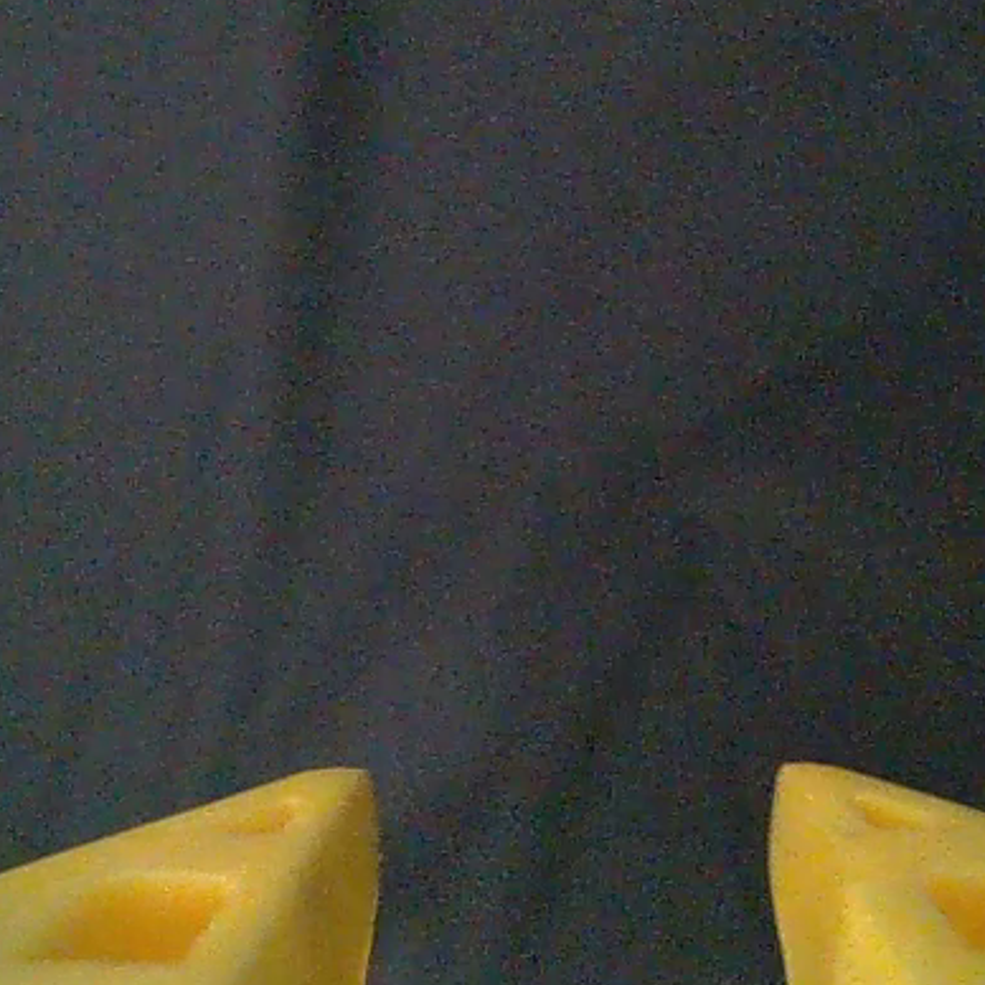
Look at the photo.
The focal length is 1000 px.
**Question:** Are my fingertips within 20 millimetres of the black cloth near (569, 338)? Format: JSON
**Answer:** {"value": false}

